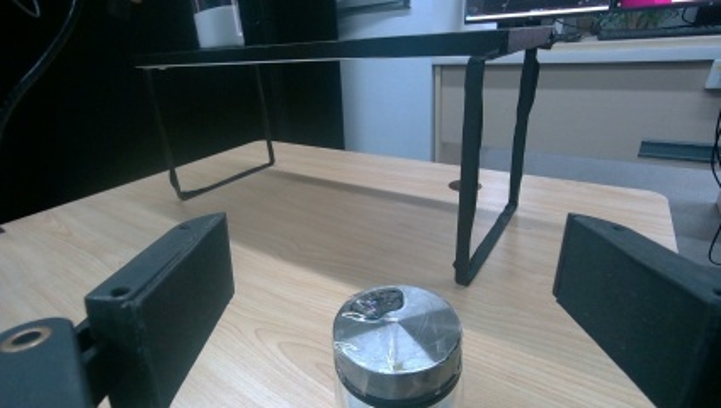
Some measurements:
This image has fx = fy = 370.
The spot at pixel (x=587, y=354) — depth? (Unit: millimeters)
315
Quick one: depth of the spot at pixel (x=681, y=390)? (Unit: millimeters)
63
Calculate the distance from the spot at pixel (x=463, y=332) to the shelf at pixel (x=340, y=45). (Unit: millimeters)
299
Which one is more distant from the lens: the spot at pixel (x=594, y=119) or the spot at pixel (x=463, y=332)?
spot at pixel (x=594, y=119)
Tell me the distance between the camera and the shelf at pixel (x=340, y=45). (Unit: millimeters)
356
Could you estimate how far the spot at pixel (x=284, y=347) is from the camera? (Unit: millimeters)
340
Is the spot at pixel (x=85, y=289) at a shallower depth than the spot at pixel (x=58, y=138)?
yes
